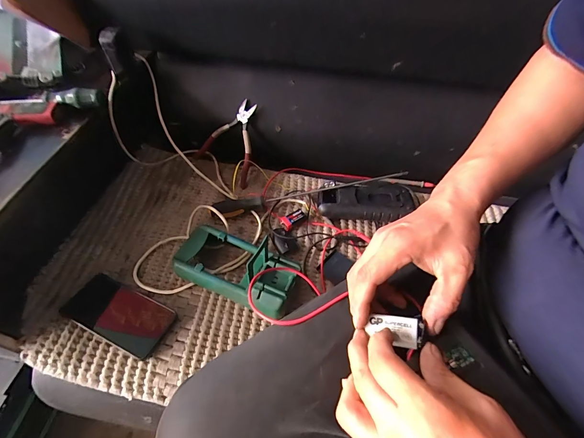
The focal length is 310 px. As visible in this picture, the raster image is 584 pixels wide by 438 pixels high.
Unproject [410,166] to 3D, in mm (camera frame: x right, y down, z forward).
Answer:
(255, -113, 658)

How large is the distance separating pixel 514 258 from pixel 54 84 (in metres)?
0.758

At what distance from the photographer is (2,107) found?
48.4 centimetres

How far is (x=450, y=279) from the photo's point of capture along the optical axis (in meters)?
0.265

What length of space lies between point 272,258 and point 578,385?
0.369 metres

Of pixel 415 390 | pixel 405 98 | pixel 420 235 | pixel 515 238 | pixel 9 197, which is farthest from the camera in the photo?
pixel 405 98

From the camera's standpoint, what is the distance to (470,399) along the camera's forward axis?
0.700 ft

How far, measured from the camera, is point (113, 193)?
63.5 cm

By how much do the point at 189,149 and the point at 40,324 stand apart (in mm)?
434

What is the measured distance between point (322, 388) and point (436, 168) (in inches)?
21.29

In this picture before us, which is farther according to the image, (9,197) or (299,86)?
(299,86)

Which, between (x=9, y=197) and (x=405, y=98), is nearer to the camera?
(x=9, y=197)

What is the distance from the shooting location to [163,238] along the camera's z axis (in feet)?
1.905

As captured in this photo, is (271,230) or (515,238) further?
(271,230)

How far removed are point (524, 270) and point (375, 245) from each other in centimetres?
13.4

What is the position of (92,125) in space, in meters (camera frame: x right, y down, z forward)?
(-0.356, -0.166, 0.544)

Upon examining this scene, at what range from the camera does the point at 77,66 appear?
0.597 m

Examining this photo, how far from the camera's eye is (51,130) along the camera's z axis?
0.506 meters

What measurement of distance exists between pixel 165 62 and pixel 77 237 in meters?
0.406

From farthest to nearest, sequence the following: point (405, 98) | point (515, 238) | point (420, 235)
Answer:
point (405, 98) > point (515, 238) > point (420, 235)

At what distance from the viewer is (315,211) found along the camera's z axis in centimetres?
63.4

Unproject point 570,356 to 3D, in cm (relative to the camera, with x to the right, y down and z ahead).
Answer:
(21.4, 10.6, 23.5)

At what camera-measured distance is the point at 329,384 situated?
282 millimetres
